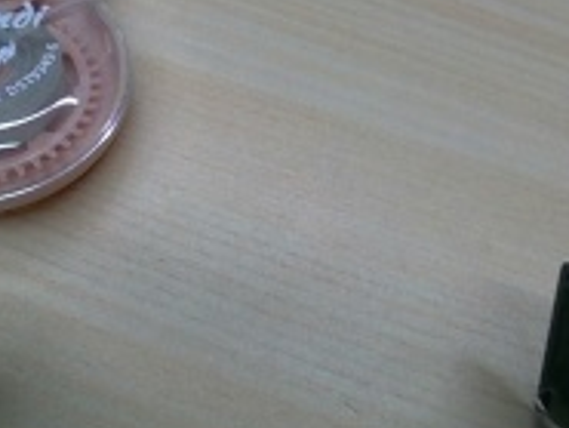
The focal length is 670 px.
Between pixel (272, 250) and pixel (219, 137), what's the distance (centimetres)?
Answer: 2.5 cm
Find the distance between pixel (272, 250) and the camera.
(A) 23.1 cm
(B) 11.4 cm
Answer: (B)
Camera distance of pixel (536, 146)?
(A) 13.4 cm
(B) 8.0 cm
Answer: (A)
What's the range from the camera to pixel (459, 161)?
(A) 6.7 cm
(B) 13.0 cm
Answer: (B)
Is pixel (29, 201) or pixel (281, 93) the nearer one?
(A) pixel (281, 93)
(B) pixel (29, 201)
Answer: (B)
